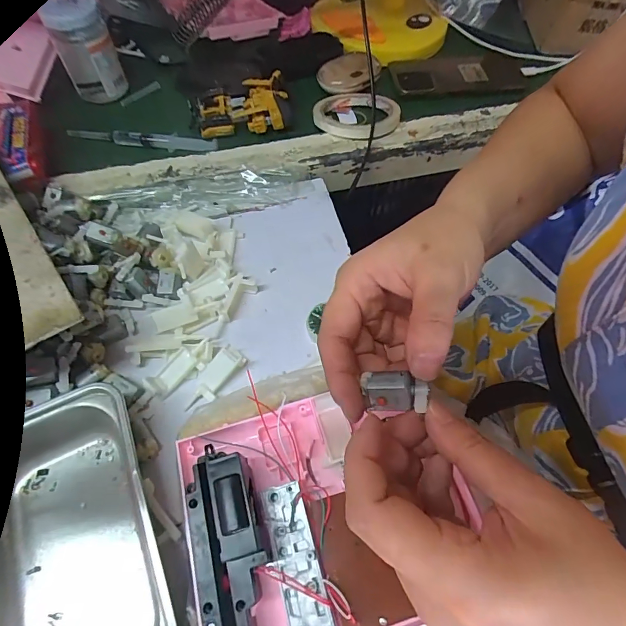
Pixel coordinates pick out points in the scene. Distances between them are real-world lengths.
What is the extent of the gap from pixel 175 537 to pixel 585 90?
0.417 metres

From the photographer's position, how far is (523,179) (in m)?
0.287

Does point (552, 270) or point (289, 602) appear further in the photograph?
point (552, 270)

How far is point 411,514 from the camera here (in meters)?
0.149

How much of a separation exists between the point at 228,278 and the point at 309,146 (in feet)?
0.615

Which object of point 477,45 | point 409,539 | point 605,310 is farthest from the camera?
point 477,45

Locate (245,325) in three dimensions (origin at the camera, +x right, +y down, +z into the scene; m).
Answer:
(-0.058, 0.010, 0.339)

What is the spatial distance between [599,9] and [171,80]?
550 mm

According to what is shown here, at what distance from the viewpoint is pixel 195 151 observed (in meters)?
0.438

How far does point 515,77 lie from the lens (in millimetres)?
512

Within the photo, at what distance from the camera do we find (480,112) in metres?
0.462

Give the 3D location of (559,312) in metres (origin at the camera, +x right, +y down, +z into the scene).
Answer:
(0.141, 0.000, 0.227)

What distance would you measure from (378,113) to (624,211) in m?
0.343

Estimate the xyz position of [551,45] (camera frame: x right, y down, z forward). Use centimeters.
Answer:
(32.8, -36.8, 54.6)

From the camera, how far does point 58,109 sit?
46.4 centimetres

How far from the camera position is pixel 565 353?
221 millimetres

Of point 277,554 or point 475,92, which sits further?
point 475,92

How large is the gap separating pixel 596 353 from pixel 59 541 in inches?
13.09

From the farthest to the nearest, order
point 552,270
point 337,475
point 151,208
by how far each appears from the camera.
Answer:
point 552,270
point 151,208
point 337,475

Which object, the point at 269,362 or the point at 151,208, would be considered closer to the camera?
the point at 269,362

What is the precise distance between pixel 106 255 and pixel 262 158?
0.185 metres

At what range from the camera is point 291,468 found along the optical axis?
24.4cm

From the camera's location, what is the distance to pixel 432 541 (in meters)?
0.142
